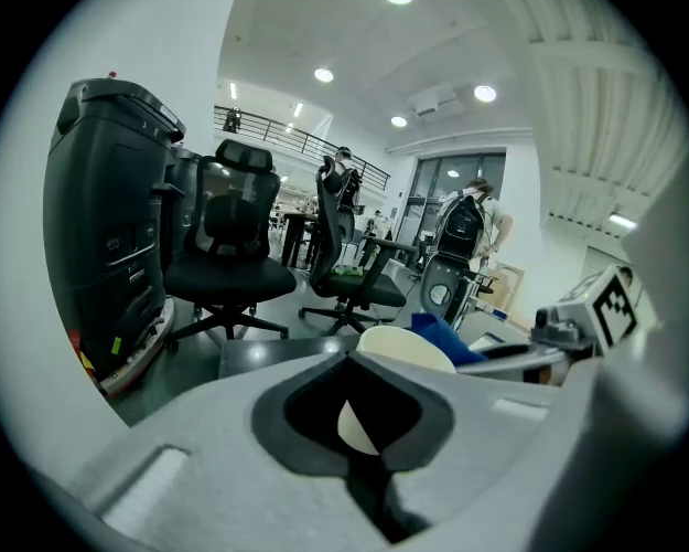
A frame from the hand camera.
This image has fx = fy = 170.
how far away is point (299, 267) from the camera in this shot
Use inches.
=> 92.6 inches.
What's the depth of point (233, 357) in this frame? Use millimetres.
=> 164 millimetres.
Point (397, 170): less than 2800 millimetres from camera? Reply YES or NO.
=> NO.
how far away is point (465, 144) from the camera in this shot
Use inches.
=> 141.9 inches.
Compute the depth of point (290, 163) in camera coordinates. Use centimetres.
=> 435.3 centimetres.
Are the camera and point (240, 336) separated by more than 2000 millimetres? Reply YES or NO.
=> NO.
